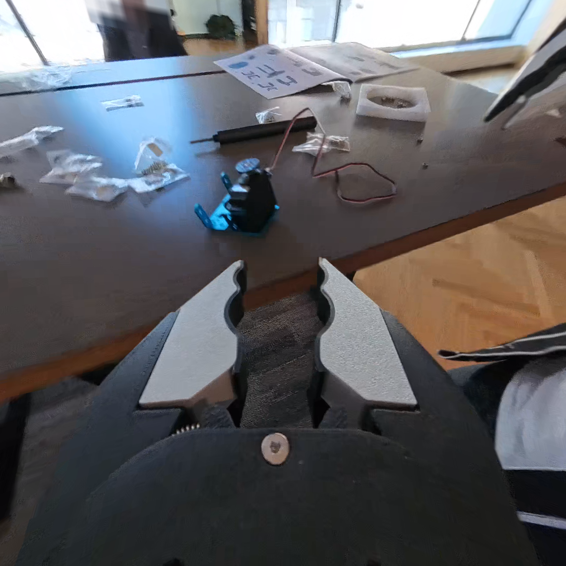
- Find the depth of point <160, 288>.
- 196 millimeters
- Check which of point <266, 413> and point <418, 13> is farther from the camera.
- point <418, 13>
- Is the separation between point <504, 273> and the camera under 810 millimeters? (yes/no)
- no
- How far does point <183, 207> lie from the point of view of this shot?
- 257 millimeters
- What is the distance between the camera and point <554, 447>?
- 205 millimeters
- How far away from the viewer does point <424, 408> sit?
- 61 millimeters
